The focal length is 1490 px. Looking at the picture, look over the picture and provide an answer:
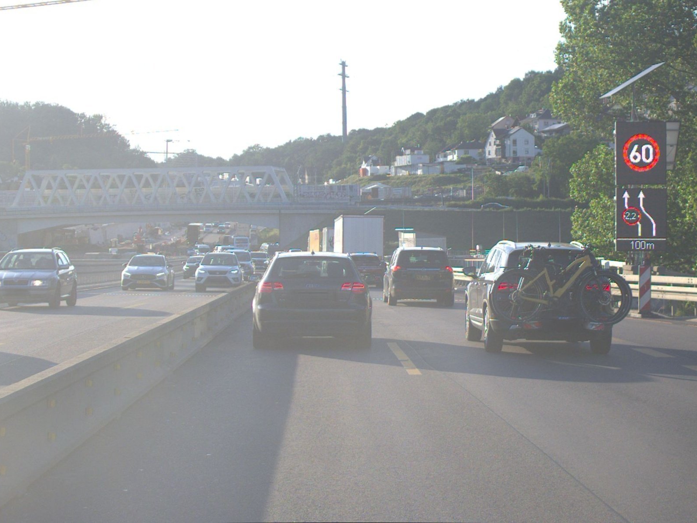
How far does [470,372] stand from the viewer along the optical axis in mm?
17893

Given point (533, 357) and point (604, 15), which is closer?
point (533, 357)

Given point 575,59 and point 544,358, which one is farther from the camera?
point 575,59

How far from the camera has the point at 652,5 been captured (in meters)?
76.2

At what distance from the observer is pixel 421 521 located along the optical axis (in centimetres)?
819

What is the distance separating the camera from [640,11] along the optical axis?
7558 centimetres

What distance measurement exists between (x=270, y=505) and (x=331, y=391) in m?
6.70

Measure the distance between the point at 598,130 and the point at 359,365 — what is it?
2376 inches

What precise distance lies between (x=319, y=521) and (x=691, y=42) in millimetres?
69444

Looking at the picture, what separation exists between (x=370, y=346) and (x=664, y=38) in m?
56.6

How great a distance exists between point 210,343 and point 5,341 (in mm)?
4217

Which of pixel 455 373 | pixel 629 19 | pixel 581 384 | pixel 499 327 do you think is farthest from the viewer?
pixel 629 19

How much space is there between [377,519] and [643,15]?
7129 cm

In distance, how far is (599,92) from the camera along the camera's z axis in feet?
253

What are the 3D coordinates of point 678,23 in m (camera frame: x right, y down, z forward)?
(16.27, -11.62, 73.59)

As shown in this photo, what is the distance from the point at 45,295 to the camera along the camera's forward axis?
35586 millimetres

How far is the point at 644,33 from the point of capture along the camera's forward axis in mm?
73098

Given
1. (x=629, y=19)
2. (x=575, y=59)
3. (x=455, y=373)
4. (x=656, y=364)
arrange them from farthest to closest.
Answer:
(x=575, y=59), (x=629, y=19), (x=656, y=364), (x=455, y=373)

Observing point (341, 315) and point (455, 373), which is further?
point (341, 315)

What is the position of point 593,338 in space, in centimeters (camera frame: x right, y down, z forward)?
(331, 103, 2016)

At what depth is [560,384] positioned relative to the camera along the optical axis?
16.6m

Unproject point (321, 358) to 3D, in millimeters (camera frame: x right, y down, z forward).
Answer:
(-357, 1290, 20052)

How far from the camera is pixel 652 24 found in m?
74.4
